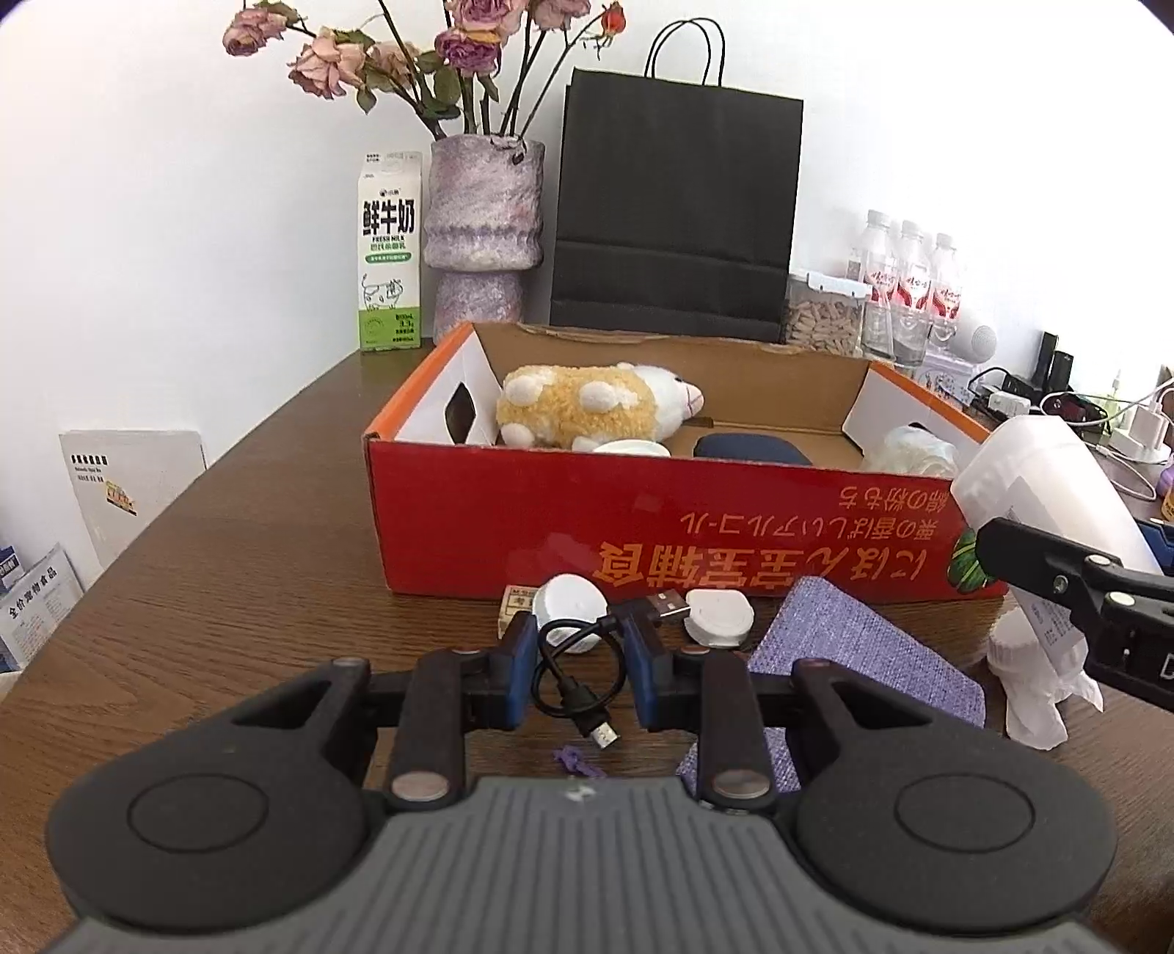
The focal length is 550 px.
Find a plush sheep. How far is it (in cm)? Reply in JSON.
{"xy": [580, 409], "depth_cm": 31.4}
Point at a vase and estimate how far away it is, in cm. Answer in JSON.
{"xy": [483, 223], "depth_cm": 50.7}
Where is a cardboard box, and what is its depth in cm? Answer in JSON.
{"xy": [470, 518], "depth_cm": 20.2}
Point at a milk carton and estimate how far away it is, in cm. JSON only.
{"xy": [389, 183], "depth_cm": 50.7}
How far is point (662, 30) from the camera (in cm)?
48.0
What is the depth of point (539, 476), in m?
0.193
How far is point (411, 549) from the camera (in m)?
0.210
